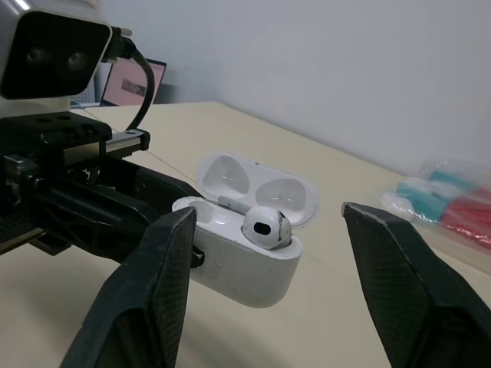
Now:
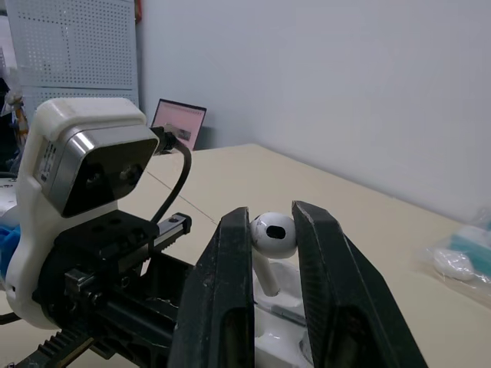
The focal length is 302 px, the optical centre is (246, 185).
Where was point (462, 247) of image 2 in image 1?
[405, 191]
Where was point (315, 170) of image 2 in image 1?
[276, 127]
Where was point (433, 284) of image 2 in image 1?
hidden
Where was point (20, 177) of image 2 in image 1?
out of view
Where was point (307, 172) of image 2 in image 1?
[268, 128]
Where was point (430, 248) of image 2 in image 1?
[379, 194]
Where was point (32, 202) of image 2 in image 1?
out of view
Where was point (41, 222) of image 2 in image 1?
out of view
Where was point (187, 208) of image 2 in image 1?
[145, 155]
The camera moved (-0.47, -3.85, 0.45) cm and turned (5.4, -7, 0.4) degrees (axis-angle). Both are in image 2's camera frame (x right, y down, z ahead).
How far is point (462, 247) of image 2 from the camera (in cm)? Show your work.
In image 1: (405, 191)
Lens distortion: small
With the camera's turn undone = (405, 191) rotated by (-5.4, 7, -0.4) degrees = (457, 220)
Disparity in y = 220 - 247 = -27 px
Pixels from centre = 220 - 185 = 35 px
Depth = (focal length · move down - pixels from centre · move ahead) / disparity = (302 · (-3.85) - 35 · 0.45) / (-27) = (-1162.7 - 15.75) / (-27) = -1178.45 / (-27) = 43.6 cm
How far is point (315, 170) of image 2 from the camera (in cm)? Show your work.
In image 1: (276, 127)
Lens distortion: small
With the camera's turn undone = (276, 127) rotated by (-5.4, 7, -0.4) degrees = (313, 155)
Disparity in y = 155 - 170 = -15 px
Pixels from centre = 155 - 185 = -30 px
Depth = (focal length · move down - pixels from centre · move ahead) / disparity = (302 · (-3.85) - (-30) · 0.45) / (-15) = (-1162.7 - (-13.5)) / (-15) = -1149.2 / (-15) = 76.6 cm
